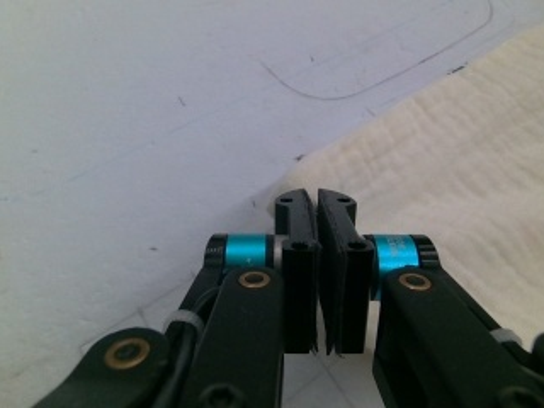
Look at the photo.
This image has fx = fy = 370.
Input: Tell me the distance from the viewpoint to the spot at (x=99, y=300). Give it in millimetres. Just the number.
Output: 119
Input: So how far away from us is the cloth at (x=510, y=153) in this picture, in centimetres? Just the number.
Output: 16.0
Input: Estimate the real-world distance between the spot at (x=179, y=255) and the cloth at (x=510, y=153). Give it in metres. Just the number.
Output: 0.146
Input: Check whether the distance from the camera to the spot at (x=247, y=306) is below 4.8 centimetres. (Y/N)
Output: N
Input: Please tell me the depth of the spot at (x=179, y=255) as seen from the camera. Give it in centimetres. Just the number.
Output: 12.8
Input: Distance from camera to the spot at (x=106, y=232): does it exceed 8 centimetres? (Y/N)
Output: Y
